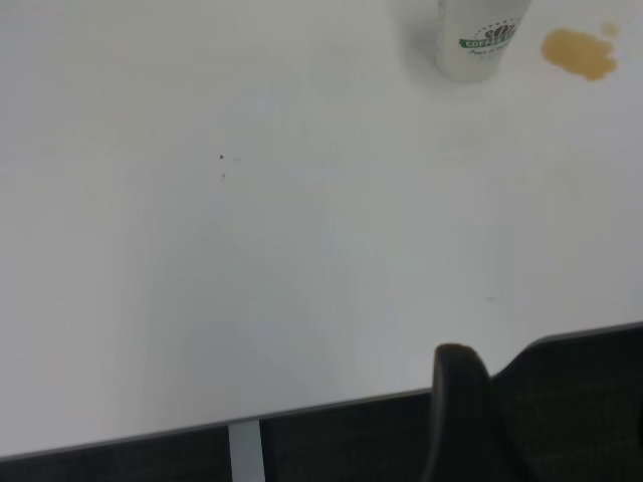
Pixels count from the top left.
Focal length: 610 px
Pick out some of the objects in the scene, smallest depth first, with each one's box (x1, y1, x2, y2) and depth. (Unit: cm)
- brown coffee spill: [542, 29, 617, 80], 60.7 cm
- brown coffee spill: [602, 22, 620, 37], 62.0 cm

